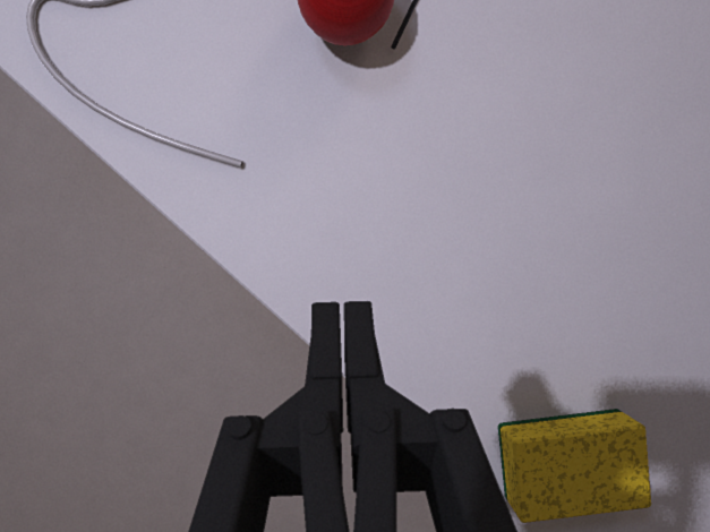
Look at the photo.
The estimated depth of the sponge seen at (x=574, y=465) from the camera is 14.3 in.
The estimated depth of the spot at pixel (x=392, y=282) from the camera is 15.1 in.
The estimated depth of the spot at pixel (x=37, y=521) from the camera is 50.5 in.
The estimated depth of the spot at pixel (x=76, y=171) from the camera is 48.2 in.
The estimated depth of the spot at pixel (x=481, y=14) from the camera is 14.7 in.
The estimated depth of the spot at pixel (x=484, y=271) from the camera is 15.2 in.
